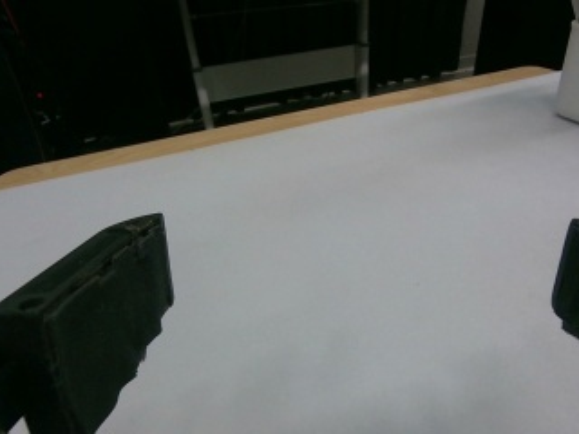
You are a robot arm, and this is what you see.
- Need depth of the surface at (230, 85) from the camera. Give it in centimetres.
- ~173.4 cm.
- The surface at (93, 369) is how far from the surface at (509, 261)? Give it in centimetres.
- ~24.3 cm.
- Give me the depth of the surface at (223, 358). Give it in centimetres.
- ~20.5 cm.
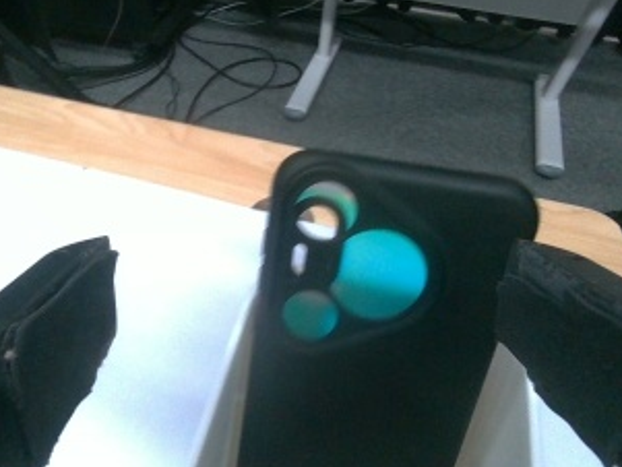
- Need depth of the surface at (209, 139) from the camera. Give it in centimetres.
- ~39.0 cm.
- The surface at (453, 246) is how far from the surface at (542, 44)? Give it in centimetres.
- ~205.0 cm.
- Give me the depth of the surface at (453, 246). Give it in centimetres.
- ~14.2 cm.
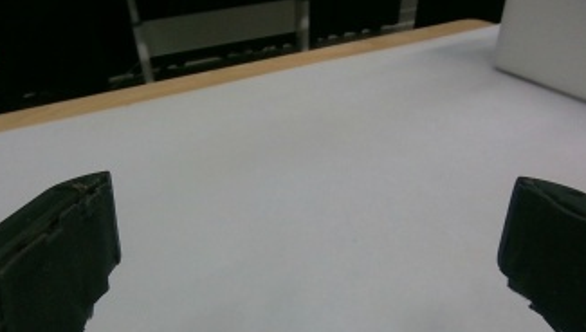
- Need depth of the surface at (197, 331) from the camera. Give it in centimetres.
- ~18.5 cm.
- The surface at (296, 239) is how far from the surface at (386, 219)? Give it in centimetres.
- ~5.9 cm.
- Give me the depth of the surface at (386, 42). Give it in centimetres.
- ~58.9 cm.
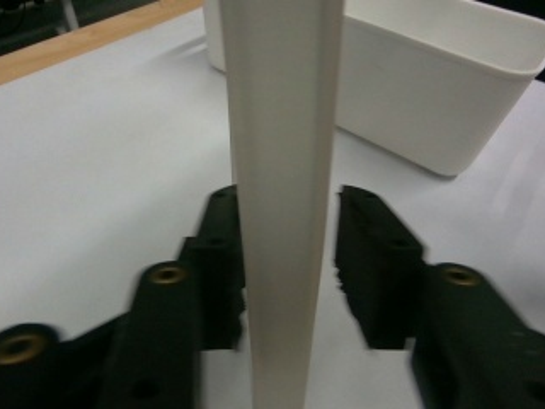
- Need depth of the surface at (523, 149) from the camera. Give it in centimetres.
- ~33.5 cm.
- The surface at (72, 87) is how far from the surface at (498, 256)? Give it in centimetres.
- ~38.1 cm.
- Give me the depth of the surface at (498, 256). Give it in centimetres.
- ~25.3 cm.
